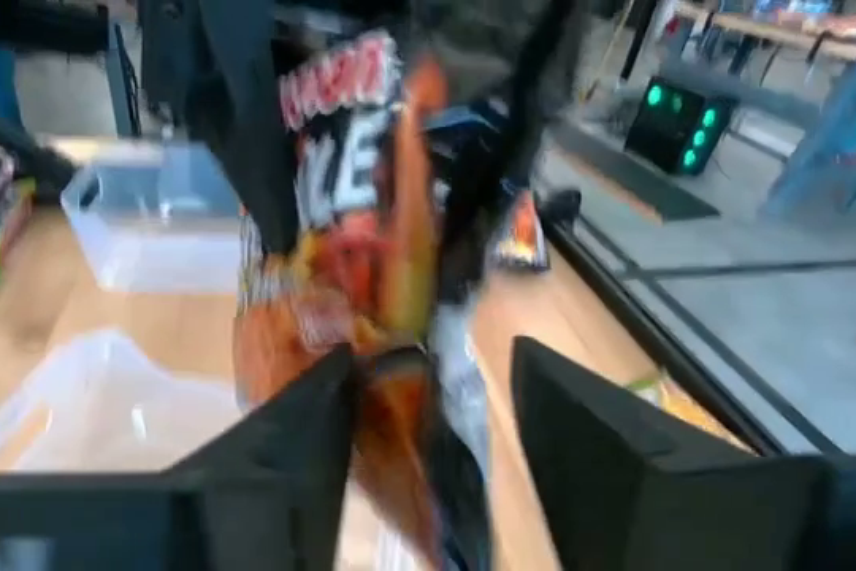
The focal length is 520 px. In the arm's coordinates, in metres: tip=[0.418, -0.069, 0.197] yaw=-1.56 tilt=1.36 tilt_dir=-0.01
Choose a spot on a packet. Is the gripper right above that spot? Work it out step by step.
Packet: pixel (362, 286)
Where the gripper would land: (428, 373)
Gap right in the picture ~ -0.016 m
Gap up in the picture ~ 0.008 m
Picture right, in the arm's axes = (cos(yaw), sin(yaw)) = (cos(-1.56), sin(-1.56)) = (0.011, -1.000)
Picture up, in the arm's axes = (-sin(yaw), cos(yaw)) = (1.000, 0.011)
Move = gap right * picture right + gap up * picture up = -0.016 * (0.011, -1.000) + 0.008 * (1.000, 0.011) = (0.008, 0.016) m
Target = tip + move = (0.418, -0.069) + (0.008, 0.016) = (0.426, -0.053) m
Length of the move = sqrt(0.008**2 + 0.016**2) = 0.018 m
Lined up (within 0.02 m)? 0.018 < 0.02, so yes
